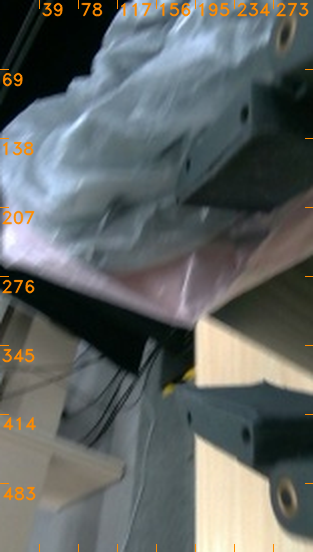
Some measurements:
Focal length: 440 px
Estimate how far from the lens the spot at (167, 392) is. 69.7in
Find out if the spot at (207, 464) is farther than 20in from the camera no
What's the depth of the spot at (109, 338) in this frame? 64.7in
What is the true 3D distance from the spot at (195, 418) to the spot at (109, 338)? 62.1in
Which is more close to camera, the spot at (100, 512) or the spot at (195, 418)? the spot at (195, 418)
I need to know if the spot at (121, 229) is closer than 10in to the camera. yes
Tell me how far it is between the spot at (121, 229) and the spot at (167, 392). 67.5in
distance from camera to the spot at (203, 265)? 5.4in
